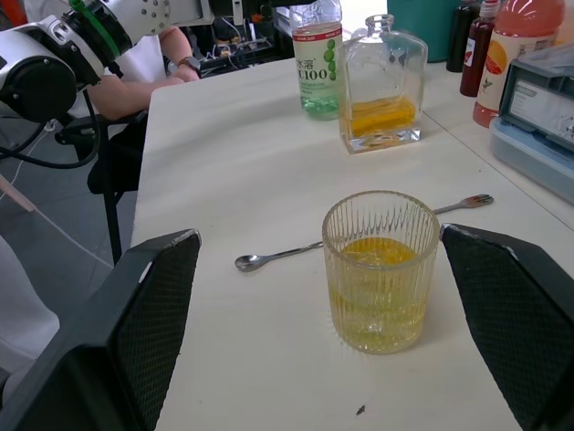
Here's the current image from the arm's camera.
point (x=181, y=192) camera range ... 0.42 metres.
camera range to point (x=465, y=227) ... 0.10 metres.
nearer the camera, point (x=439, y=33) or point (x=571, y=295) ... Point (x=571, y=295).
lens-to-point (x=147, y=409) distance ... 0.07 metres.
depth at point (x=478, y=118) ... 0.44 metres.
estimated 3D distance, point (x=147, y=409) to point (x=181, y=192) ... 0.37 metres.
point (x=542, y=151) distance from lens ... 0.33 metres.
